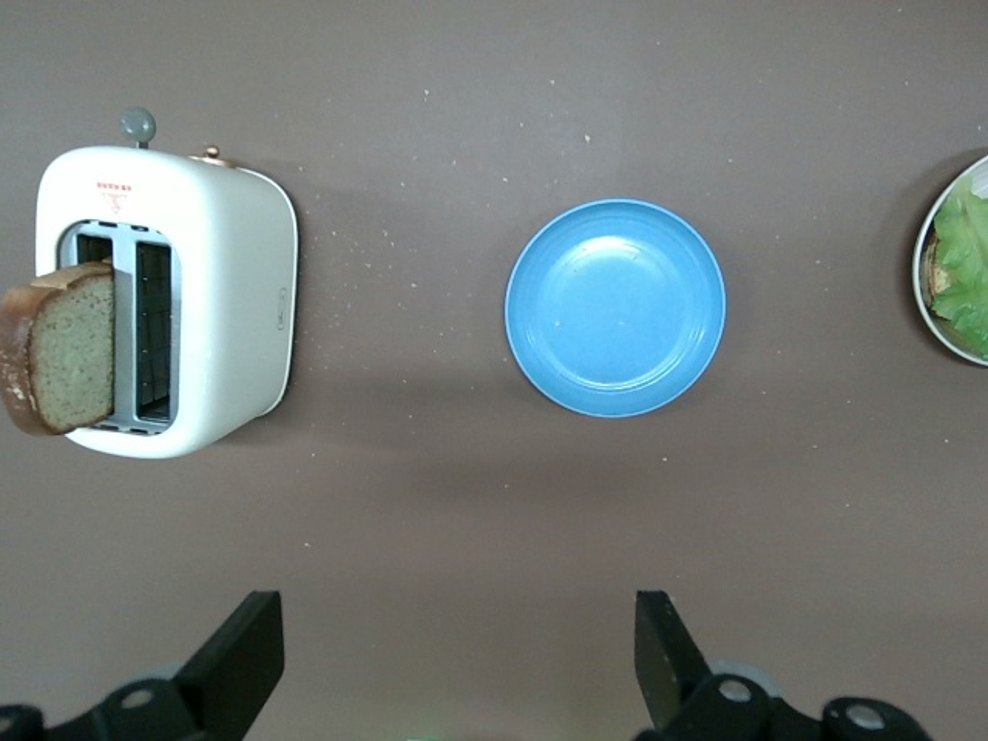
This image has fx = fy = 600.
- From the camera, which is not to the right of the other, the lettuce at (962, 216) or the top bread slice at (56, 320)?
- the top bread slice
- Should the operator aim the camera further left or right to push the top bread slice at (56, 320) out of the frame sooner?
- right
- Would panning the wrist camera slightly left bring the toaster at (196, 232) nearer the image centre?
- yes
